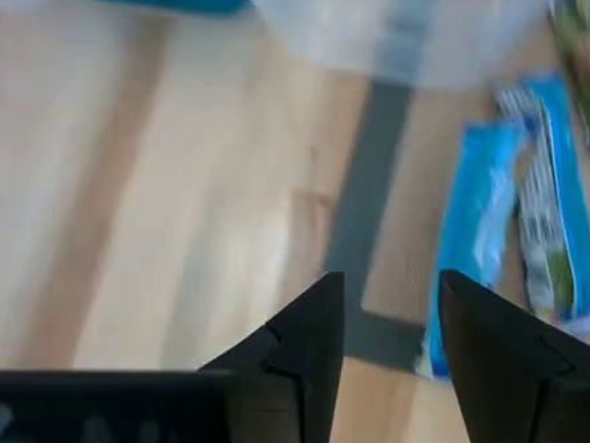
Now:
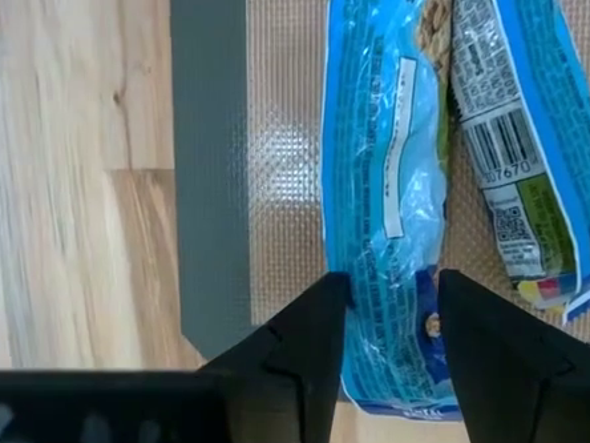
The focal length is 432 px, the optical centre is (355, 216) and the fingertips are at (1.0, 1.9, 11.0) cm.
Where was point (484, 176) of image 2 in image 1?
[528, 246]
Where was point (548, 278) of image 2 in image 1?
[555, 310]
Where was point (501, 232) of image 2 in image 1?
[532, 279]
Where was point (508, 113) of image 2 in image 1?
[549, 214]
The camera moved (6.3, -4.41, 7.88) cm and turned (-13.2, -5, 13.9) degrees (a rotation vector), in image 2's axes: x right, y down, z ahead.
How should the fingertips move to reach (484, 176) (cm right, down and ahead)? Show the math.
Match in image 1: (528, 246)
Lens distortion: small
Corrected for the turn = (528, 246) rotated by (13.2, 5, -13.9) degrees = (568, 96)
Disparity in x = 568 − 484 = 84 px
Pixels from centre = 568 − 355 = 213 px
Depth = (focal length × move right − pixels from centre × move ahead) / disparity = (432 × 6.3 − 213 × 7.88) / 84 = (2721.6 − 1678.44) / 84 = 1043.16 / 84 = 12.4 cm
Right of the camera = (x − centre x) × depth / focal length = (484 − 355) × 12.4 / 432 = 3.7 cm
Down from the camera = (y − centre y) × depth / focal length = (176 − 216) × 12.4 / 432 = -1.1 cm
Offset = (right, down, depth) − fingertips = (3.7, -1.1, 12.4) − (1.0, 1.9, 11.0) = (2.7, -3.0, 1.4) cm
Between the fingers? no
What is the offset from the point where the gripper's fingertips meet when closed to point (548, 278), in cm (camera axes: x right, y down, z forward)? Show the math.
Match in image 1: (555, 310)
Lens distortion: small
Corrected for the turn = (555, 310) rotated by (13.2, 5, -13.9) degrees = (606, 155)
Disparity in y = 155 − 278 = -123 px
Pixels from centre = 155 − 216 = -61 px
Depth = (focal length × move down − pixels from centre × move ahead) / disparity = (432 × (-4.41) − (-61) × 7.88) / (-123) = (-1905.12 − (-480.68)) / (-123) = -1424.44 / (-123) = 11.6 cm
Right of the camera = (x − centre x) × depth / focal length = (548 − 355) × 11.6 / 432 = 5.2 cm
Down from the camera = (y − centre y) × depth / focal length = (278 − 216) × 11.6 / 432 = 1.7 cm
Offset = (right, down, depth) − fingertips = (5.2, 1.7, 11.6) − (1.0, 1.9, 11.0) = (4.2, -0.2, 0.6) cm
Between the fingers? maybe
